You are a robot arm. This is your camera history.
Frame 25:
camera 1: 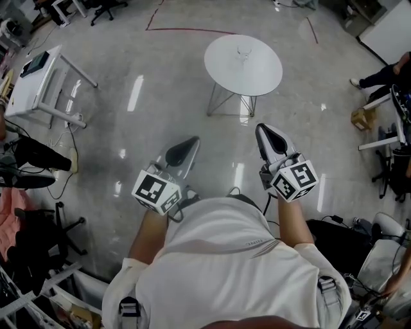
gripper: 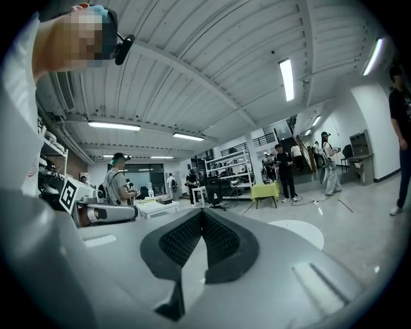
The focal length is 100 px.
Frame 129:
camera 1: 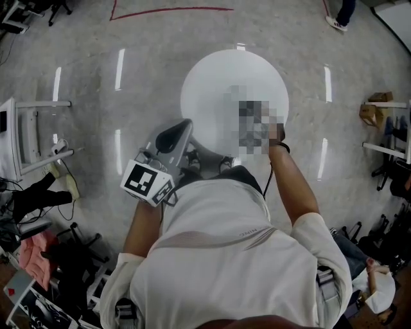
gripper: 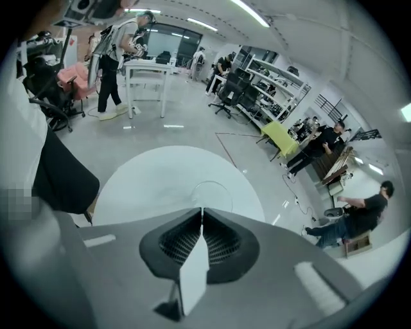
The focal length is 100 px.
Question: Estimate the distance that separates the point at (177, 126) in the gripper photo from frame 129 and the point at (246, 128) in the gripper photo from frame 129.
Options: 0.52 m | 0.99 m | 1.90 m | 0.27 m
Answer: 1.90 m

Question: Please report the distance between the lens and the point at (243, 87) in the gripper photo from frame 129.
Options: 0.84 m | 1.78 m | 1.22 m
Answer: 1.78 m

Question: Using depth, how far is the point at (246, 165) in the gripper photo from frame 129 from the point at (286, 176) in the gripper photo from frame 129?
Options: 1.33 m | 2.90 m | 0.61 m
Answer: 1.33 m

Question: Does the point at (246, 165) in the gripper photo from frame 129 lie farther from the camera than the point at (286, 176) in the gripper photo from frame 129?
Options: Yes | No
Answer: No

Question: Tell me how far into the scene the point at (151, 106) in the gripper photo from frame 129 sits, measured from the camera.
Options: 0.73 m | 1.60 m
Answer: 1.60 m

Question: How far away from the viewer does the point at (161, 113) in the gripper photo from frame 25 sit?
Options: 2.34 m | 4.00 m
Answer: 2.34 m

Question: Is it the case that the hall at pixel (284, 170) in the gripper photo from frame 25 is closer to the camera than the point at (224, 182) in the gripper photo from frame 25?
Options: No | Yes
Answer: Yes

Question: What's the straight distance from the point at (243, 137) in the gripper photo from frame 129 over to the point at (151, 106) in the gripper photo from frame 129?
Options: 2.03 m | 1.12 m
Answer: 2.03 m

